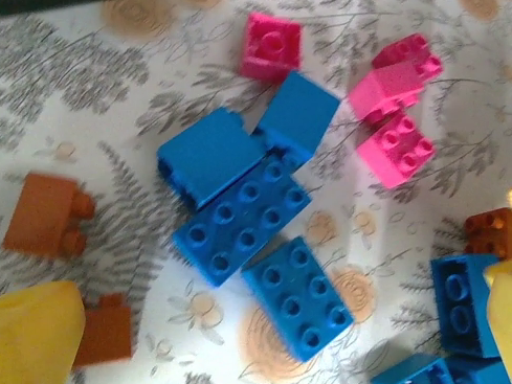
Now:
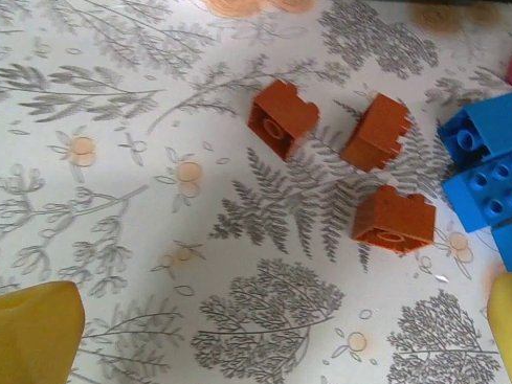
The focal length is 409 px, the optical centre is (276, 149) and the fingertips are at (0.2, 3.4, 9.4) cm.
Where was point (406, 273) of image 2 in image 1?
[141, 373]
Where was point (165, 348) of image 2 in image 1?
out of view
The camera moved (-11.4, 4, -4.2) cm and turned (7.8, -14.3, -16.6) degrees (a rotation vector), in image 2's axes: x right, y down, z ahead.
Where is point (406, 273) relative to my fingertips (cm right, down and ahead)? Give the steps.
Same point in image 1: (141, 373)
Lens distortion: small
Corrected for the turn = (141, 373) rotated by (-7.8, 14.3, 16.6) degrees = (175, 396)
Parallax in x = 175 − 406 = -231 px
Pixels from centre = 175 − 276 = -101 px
Depth = (focal length × move right − pixels from centre × move ahead) / parallax = (409 × (-11.4) − (-101) × (-4.2)) / (-231) = (-4662.6 − 424.2) / (-231) = -5086.8 / (-231) = 22.0 cm
Right of the camera = (x − centre x) × depth / focal length = (406 − 276) × 22.0 / 409 = 7.0 cm
Down from the camera = (y − centre y) × depth / focal length = (273 − 149) × 22.0 / 409 = 6.7 cm
Offset = (right, down, depth) − fingertips = (7.0, 6.7, 22.0) − (0.2, 3.4, 9.4) = (6.8, 3.3, 12.6) cm
Between the fingers? no
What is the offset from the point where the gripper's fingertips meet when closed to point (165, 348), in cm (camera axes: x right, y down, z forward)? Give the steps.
Same point in image 1: out of view, so can't triangulate
Depth ≈ 18.5 cm
Right of the camera = (x − centre x) × depth / focal length = (165 − 276) × 18.5 / 409 = -5.0 cm
Down from the camera = (y − centre y) × depth / focal length = (348 − 149) × 18.5 / 409 = 9.0 cm
Offset = (right, down, depth) − fingertips = (-5.0, 9.0, 18.5) − (0.2, 3.4, 9.4) = (-5.2, 5.6, 9.1) cm
Between the fingers? no
